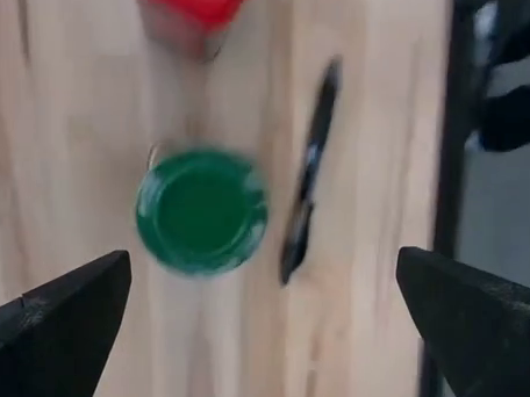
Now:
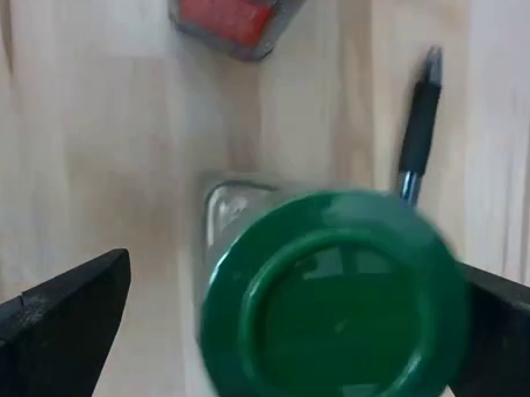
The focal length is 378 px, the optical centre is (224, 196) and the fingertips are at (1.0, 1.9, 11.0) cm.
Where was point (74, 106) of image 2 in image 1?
[73, 92]
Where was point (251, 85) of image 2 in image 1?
[203, 78]
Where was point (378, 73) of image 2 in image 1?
[296, 72]
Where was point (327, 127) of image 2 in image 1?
[257, 109]
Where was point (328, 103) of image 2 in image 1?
[259, 93]
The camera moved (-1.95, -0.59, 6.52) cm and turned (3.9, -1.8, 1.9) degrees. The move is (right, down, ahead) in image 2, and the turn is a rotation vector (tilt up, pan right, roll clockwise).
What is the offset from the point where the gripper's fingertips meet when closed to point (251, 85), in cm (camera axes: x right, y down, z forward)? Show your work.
In image 1: (203, 78)
Lens distortion: small
Without the rotation = (203, 78) rotated by (-3.9, 1.8, -1.9) degrees = (212, 106)
Parallax in x = 212 - 251 = -39 px
Pixels from centre = 212 - 224 = -12 px
Depth = (focal length * move right - pixels from centre * move ahead) / parallax = (378 * (-1.95) - (-12) * 6.52) / (-39) = (-737.1 - (-78.24)) / (-39) = -658.86 / (-39) = 16.9 cm
Right of the camera = (x - centre x) * depth / focal length = (251 - 224) * 16.9 / 378 = 1.2 cm
Down from the camera = (y - centre y) * depth / focal length = (85 - 196) * 16.9 / 378 = -5.0 cm
From the fingertips = (right, down, depth) - fingertips = (1.2, -5.0, 16.9) - (1.0, 1.9, 11.0) = (0.2, -6.9, 5.9) cm
Between the fingers? no
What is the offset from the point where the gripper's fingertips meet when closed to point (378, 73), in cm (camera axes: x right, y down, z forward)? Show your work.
In image 1: (296, 72)
Lens distortion: small
Without the rotation = (296, 72) rotated by (-3.9, 1.8, -1.9) degrees = (303, 97)
Parallax in x = 303 - 378 = -75 px
Pixels from centre = 303 - 224 = 79 px
Depth = (focal length * move right - pixels from centre * move ahead) / parallax = (378 * (-1.95) - 79 * 6.52) / (-75) = (-737.1 - 515.08) / (-75) = -1252.18 / (-75) = 16.7 cm
Right of the camera = (x - centre x) * depth / focal length = (378 - 224) * 16.7 / 378 = 6.8 cm
Down from the camera = (y - centre y) * depth / focal length = (73 - 196) * 16.7 / 378 = -5.4 cm
From the fingertips = (right, down, depth) - fingertips = (6.8, -5.4, 16.7) - (1.0, 1.9, 11.0) = (5.8, -7.3, 5.7) cm
Between the fingers? no
